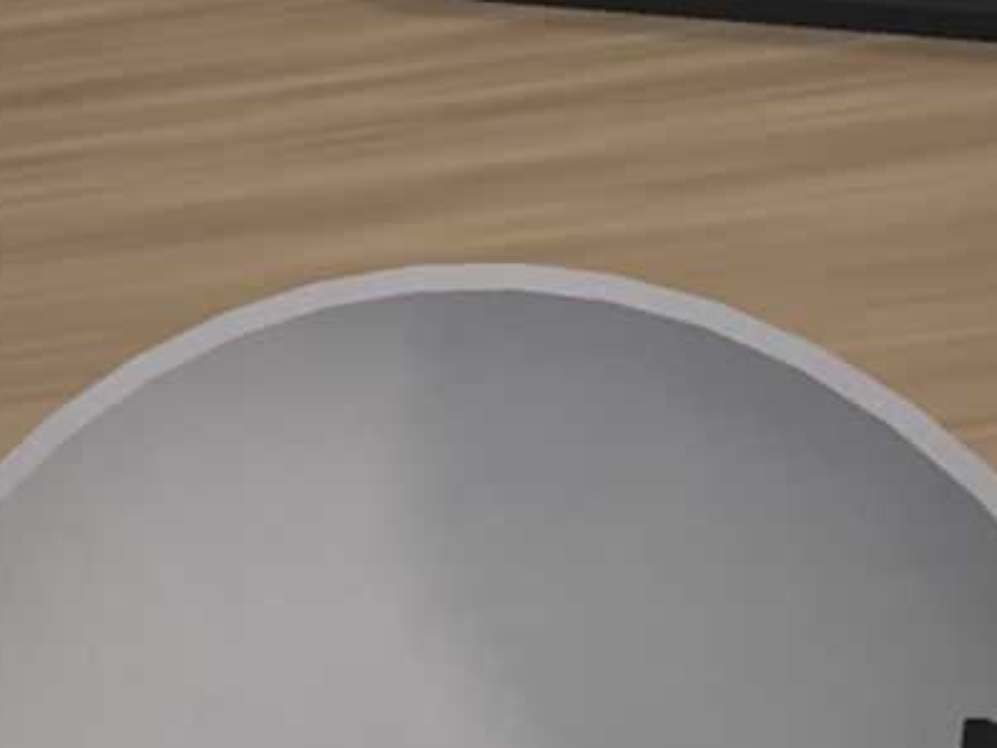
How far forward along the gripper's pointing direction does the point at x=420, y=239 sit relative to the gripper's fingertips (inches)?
About 2.7 in
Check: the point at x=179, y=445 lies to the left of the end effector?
Yes
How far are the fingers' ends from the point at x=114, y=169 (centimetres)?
About 9.7 cm
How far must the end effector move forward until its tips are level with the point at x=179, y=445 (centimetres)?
About 2.9 cm
